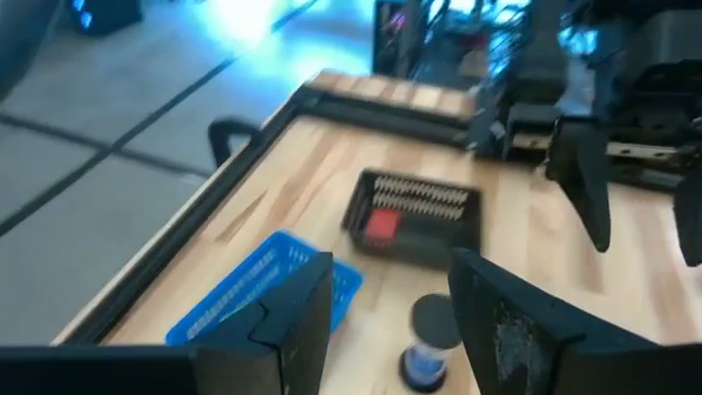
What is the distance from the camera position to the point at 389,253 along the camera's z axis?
442mm

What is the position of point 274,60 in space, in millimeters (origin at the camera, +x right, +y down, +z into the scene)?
(-556, -991, 2769)

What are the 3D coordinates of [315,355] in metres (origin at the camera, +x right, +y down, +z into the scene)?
(-0.008, 0.033, 0.080)

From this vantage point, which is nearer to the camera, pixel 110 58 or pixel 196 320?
pixel 196 320

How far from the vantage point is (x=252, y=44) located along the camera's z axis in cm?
295.7

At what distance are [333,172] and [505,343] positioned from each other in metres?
0.509

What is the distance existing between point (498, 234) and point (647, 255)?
0.185m

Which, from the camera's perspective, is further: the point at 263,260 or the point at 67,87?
the point at 67,87

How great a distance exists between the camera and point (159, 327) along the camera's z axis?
39.3 cm

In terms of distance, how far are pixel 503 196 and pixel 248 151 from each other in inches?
15.14

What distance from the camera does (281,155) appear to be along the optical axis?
602mm

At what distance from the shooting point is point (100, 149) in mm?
1981

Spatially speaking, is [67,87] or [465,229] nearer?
[465,229]

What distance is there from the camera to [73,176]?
1.821 metres

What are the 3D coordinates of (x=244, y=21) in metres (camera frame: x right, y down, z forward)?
(-0.912, -1.508, 3.280)

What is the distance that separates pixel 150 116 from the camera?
2.215 meters

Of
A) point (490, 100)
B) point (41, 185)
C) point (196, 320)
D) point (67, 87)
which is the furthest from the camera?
point (67, 87)

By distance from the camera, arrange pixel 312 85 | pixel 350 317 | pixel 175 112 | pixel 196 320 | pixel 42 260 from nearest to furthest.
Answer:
pixel 196 320 → pixel 350 317 → pixel 312 85 → pixel 42 260 → pixel 175 112

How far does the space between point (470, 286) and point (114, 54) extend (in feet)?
11.134

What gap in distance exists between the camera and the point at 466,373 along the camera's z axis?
36.0cm

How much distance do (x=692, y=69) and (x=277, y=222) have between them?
42.4 cm

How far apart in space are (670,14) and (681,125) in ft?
0.232

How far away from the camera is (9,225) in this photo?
62.71 inches
